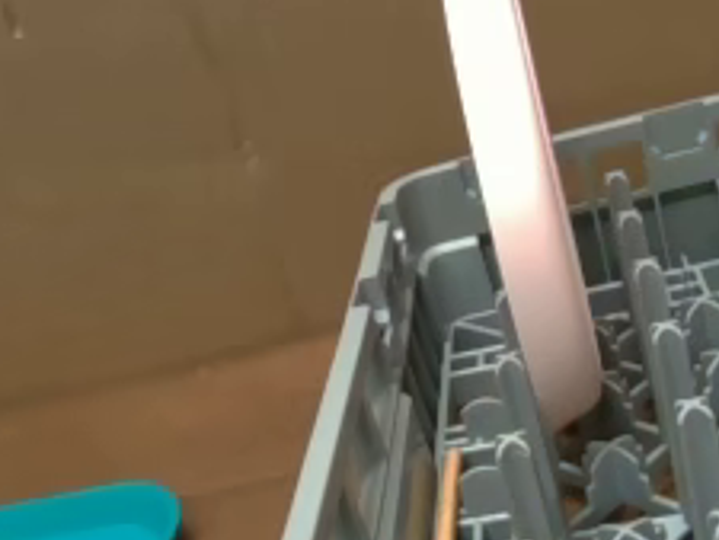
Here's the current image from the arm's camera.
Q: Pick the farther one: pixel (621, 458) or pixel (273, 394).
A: Pixel (273, 394)
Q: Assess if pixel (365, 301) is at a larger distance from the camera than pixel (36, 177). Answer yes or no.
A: No
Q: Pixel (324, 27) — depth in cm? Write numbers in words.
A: Fifty-eight centimetres
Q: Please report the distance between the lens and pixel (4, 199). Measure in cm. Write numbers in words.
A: Sixty-four centimetres
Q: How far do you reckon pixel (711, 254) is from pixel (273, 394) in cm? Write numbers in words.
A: Twenty-five centimetres
